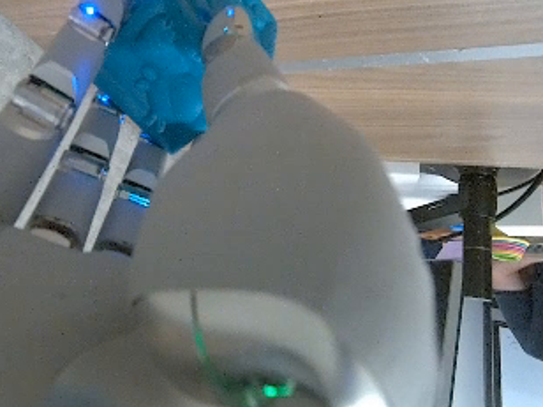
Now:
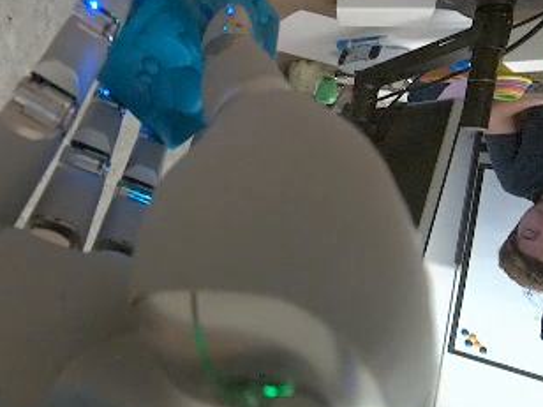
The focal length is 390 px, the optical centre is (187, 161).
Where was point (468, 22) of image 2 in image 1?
[454, 186]
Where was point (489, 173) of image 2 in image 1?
[505, 333]
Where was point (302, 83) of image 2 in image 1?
hidden
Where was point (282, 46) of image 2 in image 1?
hidden
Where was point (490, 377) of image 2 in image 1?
out of view
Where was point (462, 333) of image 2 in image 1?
out of view
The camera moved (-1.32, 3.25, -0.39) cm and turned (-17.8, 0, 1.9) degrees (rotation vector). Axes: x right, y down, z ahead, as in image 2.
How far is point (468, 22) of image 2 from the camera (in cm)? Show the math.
In image 1: (454, 186)
Lens distortion: small, but non-square pixels can throw off triangulation
Estimated depth ≈ 62.4 cm
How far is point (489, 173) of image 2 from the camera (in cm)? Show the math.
In image 1: (505, 333)
Lens distortion: small, but non-square pixels can throw off triangulation
Estimated depth ≈ 164.0 cm
